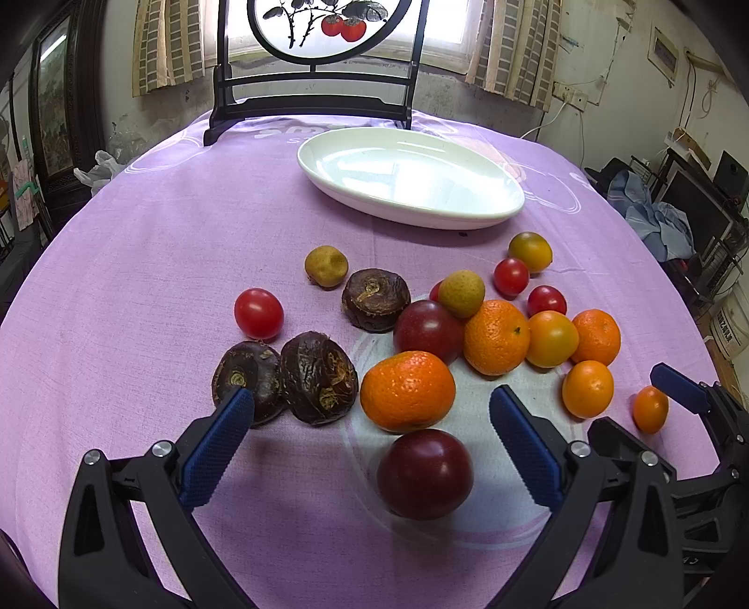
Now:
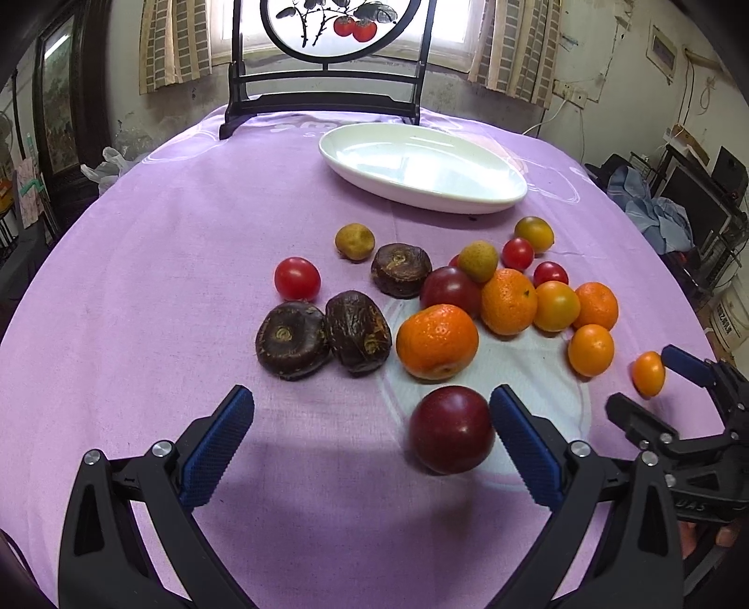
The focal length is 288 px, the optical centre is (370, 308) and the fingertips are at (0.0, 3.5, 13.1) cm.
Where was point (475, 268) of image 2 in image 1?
[457, 303]
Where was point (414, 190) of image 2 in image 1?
[397, 206]
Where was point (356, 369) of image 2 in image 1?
[314, 423]
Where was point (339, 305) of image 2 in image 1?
[292, 354]
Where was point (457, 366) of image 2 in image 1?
[429, 422]
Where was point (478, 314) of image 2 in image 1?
[461, 352]
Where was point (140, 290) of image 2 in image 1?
[108, 314]
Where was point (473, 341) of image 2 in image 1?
[447, 396]
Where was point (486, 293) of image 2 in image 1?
[470, 329]
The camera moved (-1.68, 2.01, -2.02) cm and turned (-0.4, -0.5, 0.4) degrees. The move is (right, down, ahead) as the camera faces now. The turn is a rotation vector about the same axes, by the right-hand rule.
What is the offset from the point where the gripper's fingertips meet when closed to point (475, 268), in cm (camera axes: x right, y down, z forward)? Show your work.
Match in image 1: (457, 303)
Lens distortion: too large to triangulate
Depth ≈ 16.5 cm
Right of the camera ≈ 6.3 cm
Down from the camera ≈ -2.4 cm
Offset = (right, down, depth) - fingertips = (6.3, -2.4, 16.5) - (0.0, 3.5, 13.1) = (6.3, -5.9, 3.4) cm
Would closing now pinch that exact spot? no
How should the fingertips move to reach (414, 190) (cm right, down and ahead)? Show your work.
Match in image 1: (397, 206)
Lens distortion: too large to triangulate
Depth ≈ 22.3 cm
Right of the camera ≈ 3.7 cm
Down from the camera ≈ -9.8 cm
Offset = (right, down, depth) - fingertips = (3.7, -9.8, 22.3) - (0.0, 3.5, 13.1) = (3.7, -13.3, 9.2) cm
Would closing now pinch that exact spot? no
